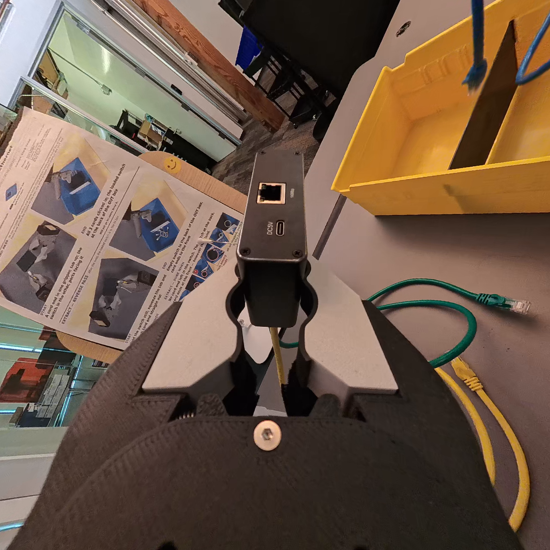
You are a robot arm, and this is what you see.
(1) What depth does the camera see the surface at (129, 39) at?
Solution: 290.8 centimetres
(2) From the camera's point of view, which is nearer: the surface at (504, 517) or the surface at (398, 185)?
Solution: the surface at (504, 517)
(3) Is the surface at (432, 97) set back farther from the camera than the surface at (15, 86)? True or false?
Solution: false
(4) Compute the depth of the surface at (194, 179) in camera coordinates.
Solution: 37.0 centimetres
